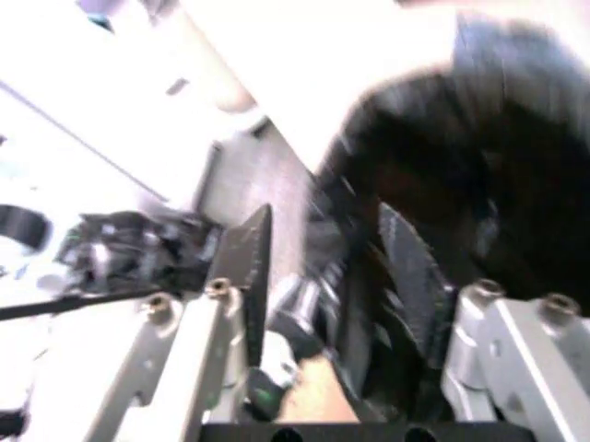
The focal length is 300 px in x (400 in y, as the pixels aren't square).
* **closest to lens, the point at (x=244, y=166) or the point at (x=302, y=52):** the point at (x=302, y=52)
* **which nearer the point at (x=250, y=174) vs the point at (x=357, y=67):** the point at (x=357, y=67)
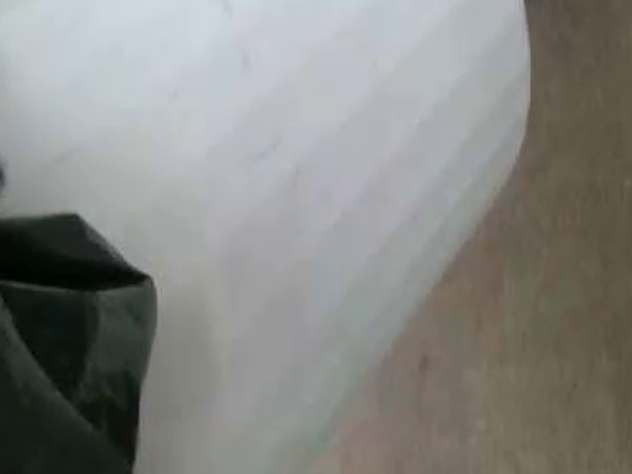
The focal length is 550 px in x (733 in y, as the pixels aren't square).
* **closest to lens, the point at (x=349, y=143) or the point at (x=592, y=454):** the point at (x=349, y=143)
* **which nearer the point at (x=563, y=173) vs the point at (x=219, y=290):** the point at (x=219, y=290)
